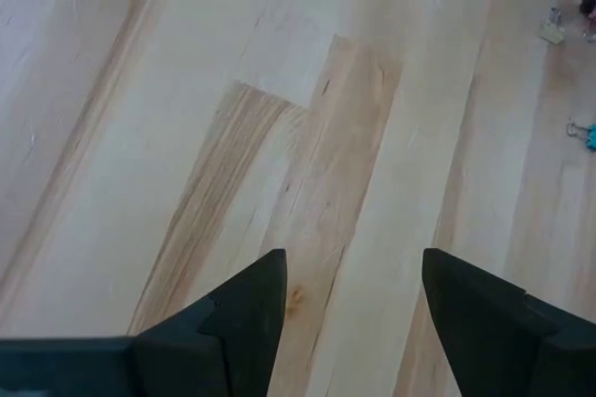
Is the small blue binder clip located at (593, 133) to the gripper's left or to its right?
Right.
How far away from the viewer does the small blue binder clip located at (593, 133) sit?
22.7 cm.
